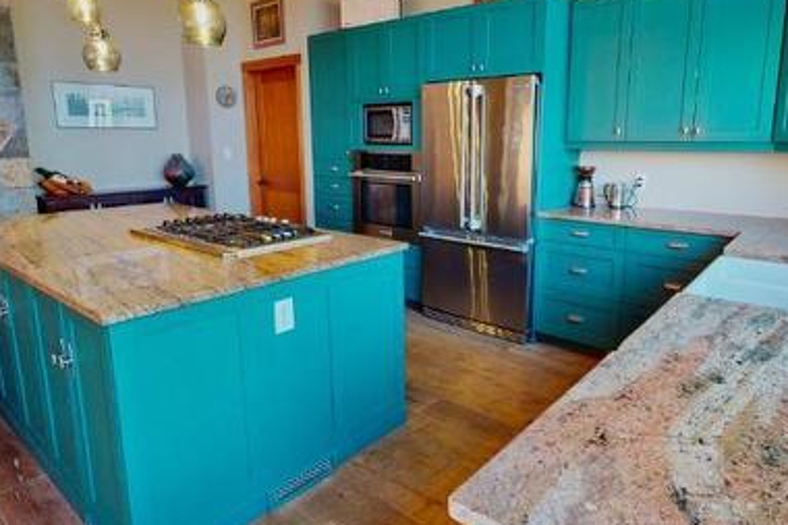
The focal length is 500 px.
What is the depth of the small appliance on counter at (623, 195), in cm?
338.7
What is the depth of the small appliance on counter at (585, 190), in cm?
344.7
